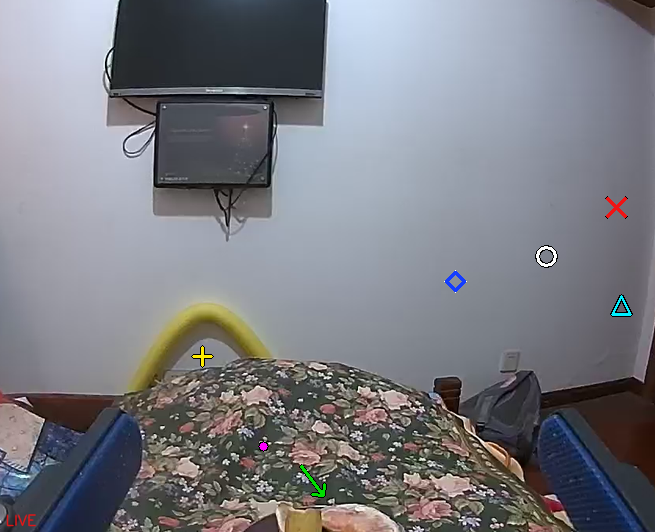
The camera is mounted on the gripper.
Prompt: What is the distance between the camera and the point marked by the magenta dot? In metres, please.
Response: 0.72 metres.

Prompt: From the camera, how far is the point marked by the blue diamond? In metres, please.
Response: 1.88 metres.

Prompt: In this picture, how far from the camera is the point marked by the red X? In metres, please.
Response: 1.98 metres.

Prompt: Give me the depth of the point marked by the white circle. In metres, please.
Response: 1.95 metres.

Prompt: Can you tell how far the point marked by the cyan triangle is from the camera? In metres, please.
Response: 2.10 metres.

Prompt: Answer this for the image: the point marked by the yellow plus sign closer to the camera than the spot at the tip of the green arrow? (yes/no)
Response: No.

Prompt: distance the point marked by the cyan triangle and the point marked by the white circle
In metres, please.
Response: 0.60 metres.

